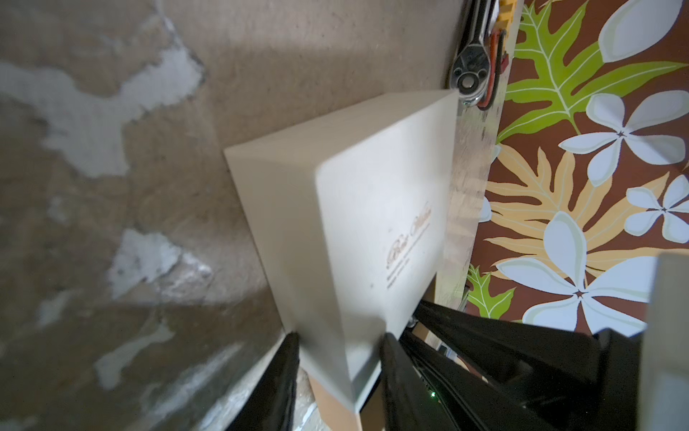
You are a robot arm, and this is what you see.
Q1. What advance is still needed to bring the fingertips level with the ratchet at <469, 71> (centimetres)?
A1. 14.1 centimetres

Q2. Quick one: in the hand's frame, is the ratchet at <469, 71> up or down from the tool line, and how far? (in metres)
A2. up: 0.094 metres

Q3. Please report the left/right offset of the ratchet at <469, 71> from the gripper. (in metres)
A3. right: 0.095 metres

